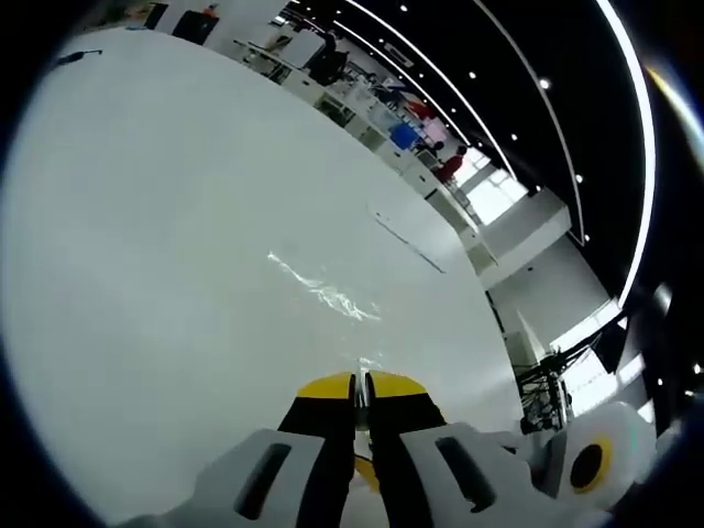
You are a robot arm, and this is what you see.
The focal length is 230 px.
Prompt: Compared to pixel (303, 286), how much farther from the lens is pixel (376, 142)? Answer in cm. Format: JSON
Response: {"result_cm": 206}

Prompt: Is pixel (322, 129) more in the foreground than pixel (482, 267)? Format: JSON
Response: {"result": true}

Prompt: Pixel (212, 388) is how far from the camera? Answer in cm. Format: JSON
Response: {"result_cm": 13}

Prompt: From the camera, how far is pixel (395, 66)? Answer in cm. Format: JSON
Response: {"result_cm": 420}

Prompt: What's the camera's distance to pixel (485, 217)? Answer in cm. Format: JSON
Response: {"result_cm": 489}

